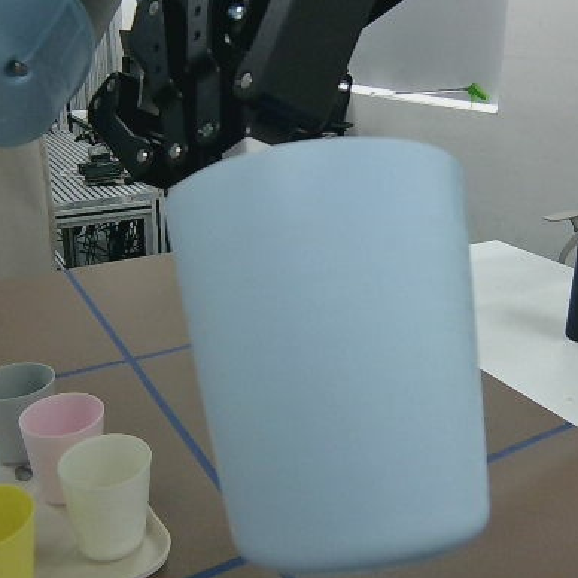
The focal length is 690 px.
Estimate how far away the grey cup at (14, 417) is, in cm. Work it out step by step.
Physical size ≈ 10.2 cm
Edge pixels: (14, 364), (14, 464)
Size in the image = 464 − 364 = 100 px
Distance = focal length × physical size / size in the image = 690 × 10.2 / 100 = 70.4 cm
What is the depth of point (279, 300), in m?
0.157
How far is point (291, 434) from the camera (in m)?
0.157
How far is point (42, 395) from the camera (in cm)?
69.2
